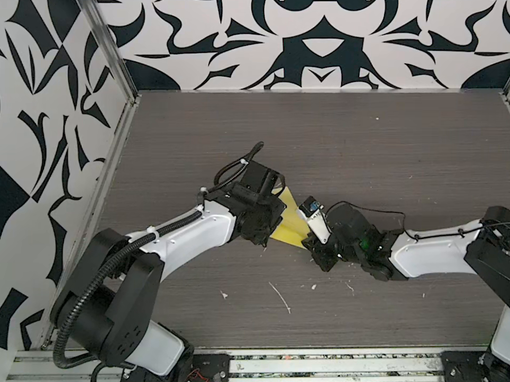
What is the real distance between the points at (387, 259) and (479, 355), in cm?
31.3
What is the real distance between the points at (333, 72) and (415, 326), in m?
0.73
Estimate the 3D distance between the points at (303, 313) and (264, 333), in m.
0.09
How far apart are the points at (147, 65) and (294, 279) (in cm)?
76.6
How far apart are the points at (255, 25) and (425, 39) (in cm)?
48.9
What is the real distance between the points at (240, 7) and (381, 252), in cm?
72.3
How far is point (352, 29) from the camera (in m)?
1.12
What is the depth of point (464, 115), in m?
1.24
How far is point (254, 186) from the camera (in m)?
0.72
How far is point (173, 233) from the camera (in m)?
0.53
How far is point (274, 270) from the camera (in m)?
0.90
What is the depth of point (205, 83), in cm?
127.0
